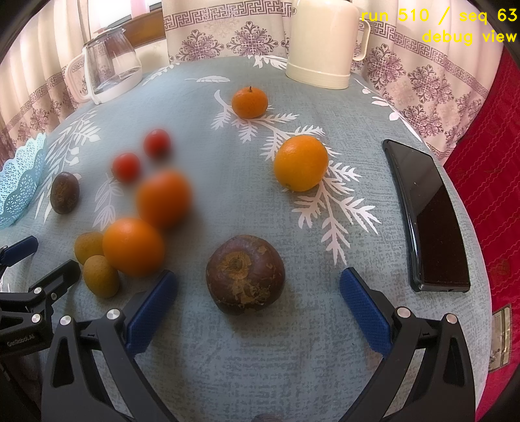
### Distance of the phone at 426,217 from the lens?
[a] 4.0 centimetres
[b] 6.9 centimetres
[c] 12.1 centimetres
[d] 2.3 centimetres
[c]

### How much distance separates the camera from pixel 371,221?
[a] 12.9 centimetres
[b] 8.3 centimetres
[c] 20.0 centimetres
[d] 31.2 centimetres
[a]

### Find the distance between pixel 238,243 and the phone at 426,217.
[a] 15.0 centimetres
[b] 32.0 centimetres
[a]

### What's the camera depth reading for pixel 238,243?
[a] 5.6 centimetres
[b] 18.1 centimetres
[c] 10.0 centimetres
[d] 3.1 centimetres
[c]

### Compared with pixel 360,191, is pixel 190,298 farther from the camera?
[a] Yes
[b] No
[b]

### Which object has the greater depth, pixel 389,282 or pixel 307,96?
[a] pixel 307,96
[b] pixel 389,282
[a]

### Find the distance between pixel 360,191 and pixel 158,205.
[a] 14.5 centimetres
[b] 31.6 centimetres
[a]

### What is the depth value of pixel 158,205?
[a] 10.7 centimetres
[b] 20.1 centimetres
[a]

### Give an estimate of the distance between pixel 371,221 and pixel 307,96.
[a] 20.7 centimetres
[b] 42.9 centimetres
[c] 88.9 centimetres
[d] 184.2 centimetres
[a]

